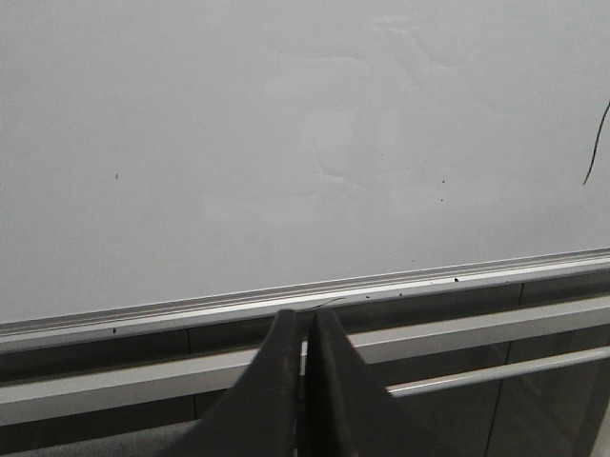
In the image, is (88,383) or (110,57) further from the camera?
(88,383)

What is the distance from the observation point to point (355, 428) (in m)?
0.07

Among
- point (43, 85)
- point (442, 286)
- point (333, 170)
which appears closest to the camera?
point (43, 85)

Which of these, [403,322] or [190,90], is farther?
[403,322]

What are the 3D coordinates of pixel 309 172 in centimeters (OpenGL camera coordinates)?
(0.2, 2.2, -28.5)

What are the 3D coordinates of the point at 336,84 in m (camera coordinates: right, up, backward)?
(0.018, 0.072, -0.269)

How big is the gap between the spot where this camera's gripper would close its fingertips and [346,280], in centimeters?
20.7

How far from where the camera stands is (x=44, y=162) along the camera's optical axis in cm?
24.6

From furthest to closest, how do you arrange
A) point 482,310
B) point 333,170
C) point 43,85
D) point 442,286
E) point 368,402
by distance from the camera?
1. point 482,310
2. point 442,286
3. point 333,170
4. point 43,85
5. point 368,402

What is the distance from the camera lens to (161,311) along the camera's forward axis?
296 mm

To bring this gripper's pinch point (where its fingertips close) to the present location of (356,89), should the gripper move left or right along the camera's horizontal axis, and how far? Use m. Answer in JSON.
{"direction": "right", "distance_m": 0.030}

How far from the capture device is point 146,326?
29.4cm

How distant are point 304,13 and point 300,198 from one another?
0.343 feet

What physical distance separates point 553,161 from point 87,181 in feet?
0.97

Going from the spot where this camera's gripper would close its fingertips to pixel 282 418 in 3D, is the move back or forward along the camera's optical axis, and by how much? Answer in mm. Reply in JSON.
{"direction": "back", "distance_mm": 47}

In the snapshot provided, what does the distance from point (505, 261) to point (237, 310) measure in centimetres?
19.9

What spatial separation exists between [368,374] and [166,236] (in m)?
0.22

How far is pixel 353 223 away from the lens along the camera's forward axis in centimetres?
30.5

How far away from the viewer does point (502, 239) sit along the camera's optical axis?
341 mm

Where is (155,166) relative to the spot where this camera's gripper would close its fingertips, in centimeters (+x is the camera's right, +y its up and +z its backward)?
(-8.2, 5.7, -14.4)

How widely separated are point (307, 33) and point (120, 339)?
216mm

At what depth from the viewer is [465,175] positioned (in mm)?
313

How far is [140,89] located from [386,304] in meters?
0.21

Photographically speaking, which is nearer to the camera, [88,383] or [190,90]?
[190,90]

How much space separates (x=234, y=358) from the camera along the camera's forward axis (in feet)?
1.07

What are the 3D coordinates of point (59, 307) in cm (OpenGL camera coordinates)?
(-14.4, -5.7, -27.8)

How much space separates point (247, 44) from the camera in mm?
249
